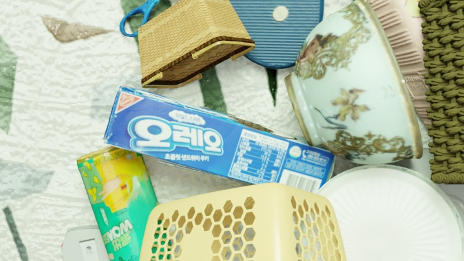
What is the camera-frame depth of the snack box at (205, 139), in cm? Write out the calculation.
Edges: (109, 113), (330, 177)
Physical span across the view ≈ 23.1 cm
Span in the image = √((330 − 109)² + (177 − 113)²) = 230 px
Focal length ≈ 580 px
Depth = focal length × physical span / span in the image = 580 × 23.1 / 230 = 58.3 cm
